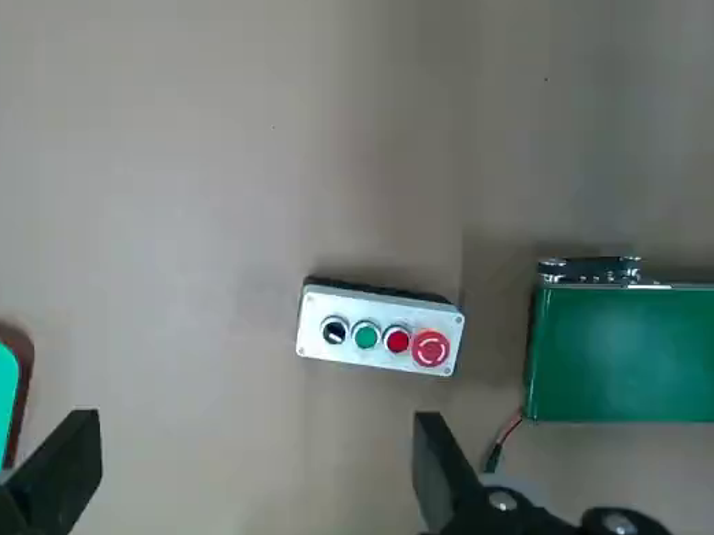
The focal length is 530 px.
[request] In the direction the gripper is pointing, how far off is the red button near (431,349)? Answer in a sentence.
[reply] Projected onto the approach axis, the distance from the fingertips to the red button near (431,349) comes to 38.0 cm.
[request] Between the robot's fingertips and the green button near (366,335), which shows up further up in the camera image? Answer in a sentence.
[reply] The green button near (366,335) is further up in the camera image.
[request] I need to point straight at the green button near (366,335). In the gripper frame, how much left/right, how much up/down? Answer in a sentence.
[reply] In the gripper frame, pointing the fingers straight at the green button near (366,335) calls for a shift of 8.2 cm to the right and 8.9 cm down.
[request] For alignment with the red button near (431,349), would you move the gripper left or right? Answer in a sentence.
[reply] The red button near (431,349) is positioned to the gripper's right.
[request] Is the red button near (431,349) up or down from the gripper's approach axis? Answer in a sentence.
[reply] In the tool frame, the vertical direction toward the red button near (431,349) is down.
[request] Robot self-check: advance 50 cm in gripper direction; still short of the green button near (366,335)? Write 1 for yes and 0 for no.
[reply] 0
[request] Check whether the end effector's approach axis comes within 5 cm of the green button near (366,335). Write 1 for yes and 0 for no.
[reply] 0
